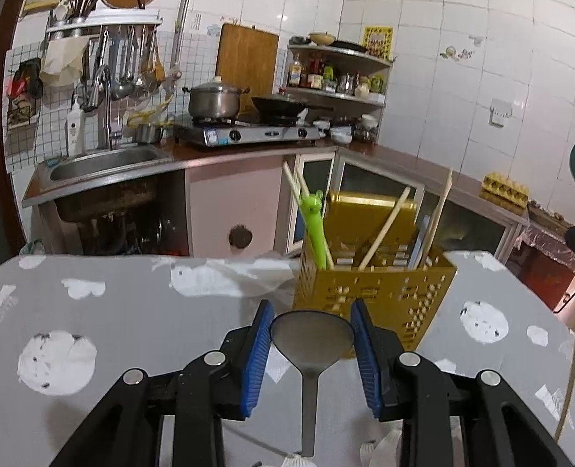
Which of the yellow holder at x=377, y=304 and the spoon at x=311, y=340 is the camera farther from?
The yellow holder, I'd say.
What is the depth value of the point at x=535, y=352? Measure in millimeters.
Around 273 millimeters.
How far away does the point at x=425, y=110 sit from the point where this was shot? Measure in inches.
About 62.1 inches.
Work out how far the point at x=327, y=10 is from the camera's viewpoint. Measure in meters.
It's about 1.634 meters away.
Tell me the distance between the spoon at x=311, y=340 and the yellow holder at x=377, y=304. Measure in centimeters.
Estimated: 15.4 centimeters.
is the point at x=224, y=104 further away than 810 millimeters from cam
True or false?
true
